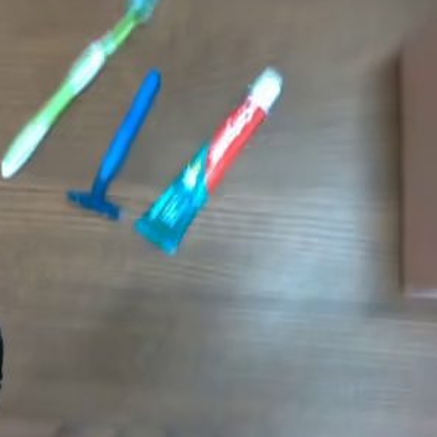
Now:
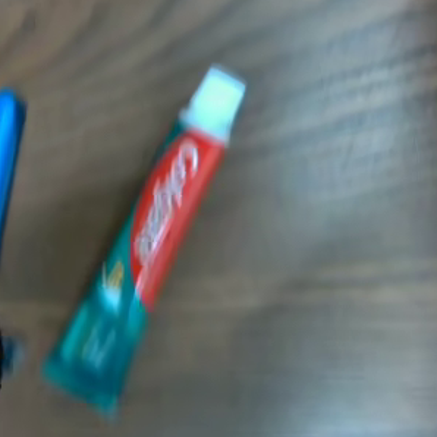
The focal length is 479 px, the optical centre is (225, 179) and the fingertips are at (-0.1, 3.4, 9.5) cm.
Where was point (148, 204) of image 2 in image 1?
[221, 134]
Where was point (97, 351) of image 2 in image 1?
[172, 212]
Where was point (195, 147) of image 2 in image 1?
[252, 108]
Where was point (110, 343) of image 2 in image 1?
[183, 208]
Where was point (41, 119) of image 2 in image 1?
[168, 95]
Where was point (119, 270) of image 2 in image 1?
[198, 166]
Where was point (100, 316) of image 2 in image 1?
[180, 191]
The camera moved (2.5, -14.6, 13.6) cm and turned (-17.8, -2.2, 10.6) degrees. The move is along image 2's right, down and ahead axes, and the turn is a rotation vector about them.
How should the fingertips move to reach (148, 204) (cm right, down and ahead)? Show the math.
In image 1: (221, 134)
Lens distortion: small
Without the rotation = (221, 134) rotated by (17.8, 2.2, -10.6) degrees = (216, -25)
Disparity in y = -25 - 204 = -229 px
Pixels from centre = -25 - 179 = -204 px
Depth = (focal length × move down - pixels from centre × move ahead) / disparity = (479 × (-14.6) - (-204) × 13.6) / (-229) = (-6993.4 - (-2774.4)) / (-229) = -4219 / (-229) = 18.4 cm
Right of the camera = (x - centre x) × depth / focal length = (148 - 225) × 18.4 / 479 = -3.0 cm
Down from the camera = (y - centre y) × depth / focal length = (204 - 179) × 18.4 / 479 = 1.0 cm
From the fingertips = (right, down, depth) - fingertips = (-3.0, 1.0, 18.4) - (-0.1, 3.4, 9.5) = (-2.9, -2.4, 8.9) cm
Between the fingers? no
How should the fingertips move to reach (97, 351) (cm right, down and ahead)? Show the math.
In image 1: (172, 212)
Lens distortion: small
Without the rotation = (172, 212) rotated by (17.8, 2.2, -10.6) degrees = (183, 70)
Disparity in y = 70 - 351 = -281 px
Pixels from centre = 70 - 179 = -109 px
Depth = (focal length × move down - pixels from centre × move ahead) / disparity = (479 × (-14.6) - (-109) × 13.6) / (-281) = (-6993.4 - (-1482.4)) / (-281) = -5511 / (-281) = 19.6 cm
Right of the camera = (x - centre x) × depth / focal length = (97 - 225) × 19.6 / 479 = -5.2 cm
Down from the camera = (y - centre y) × depth / focal length = (351 - 179) × 19.6 / 479 = 7.0 cm
From the fingertips = (right, down, depth) - fingertips = (-5.2, 7.0, 19.6) - (-0.1, 3.4, 9.5) = (-5.1, 3.6, 10.1) cm
Between the fingers? no
